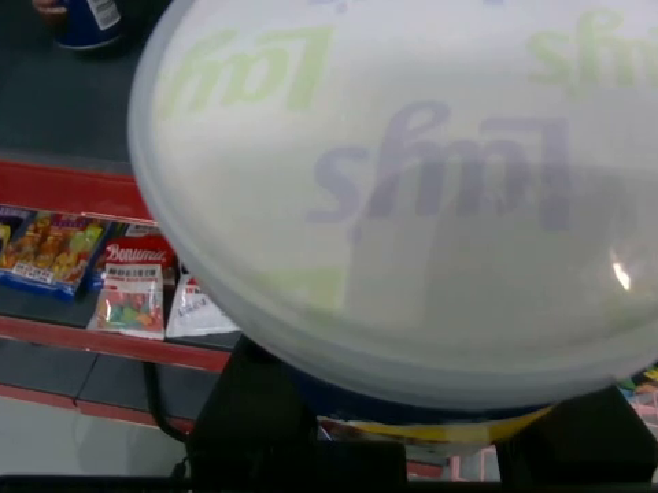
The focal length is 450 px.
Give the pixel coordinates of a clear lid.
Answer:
(457, 192)

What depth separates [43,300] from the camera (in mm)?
790

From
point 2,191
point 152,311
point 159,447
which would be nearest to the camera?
point 2,191

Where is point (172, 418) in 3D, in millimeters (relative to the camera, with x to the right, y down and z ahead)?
(-363, 402, 1084)

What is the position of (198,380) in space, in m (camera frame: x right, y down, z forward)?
(-0.312, 0.322, 1.114)

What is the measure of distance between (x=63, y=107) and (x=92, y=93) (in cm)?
2.6

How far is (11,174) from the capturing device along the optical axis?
37.9 centimetres

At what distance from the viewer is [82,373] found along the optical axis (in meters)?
1.145

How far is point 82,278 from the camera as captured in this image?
78.4 cm

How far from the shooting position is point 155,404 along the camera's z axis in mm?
1093

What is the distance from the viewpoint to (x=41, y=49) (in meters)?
0.462

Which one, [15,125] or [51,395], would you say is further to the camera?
[51,395]

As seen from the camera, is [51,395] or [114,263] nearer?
[114,263]

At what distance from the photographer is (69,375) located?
1.146m

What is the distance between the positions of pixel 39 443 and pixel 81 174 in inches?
40.91

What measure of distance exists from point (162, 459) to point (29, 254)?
564 mm

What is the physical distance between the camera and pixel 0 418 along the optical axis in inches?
45.39

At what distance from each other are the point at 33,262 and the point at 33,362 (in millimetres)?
505
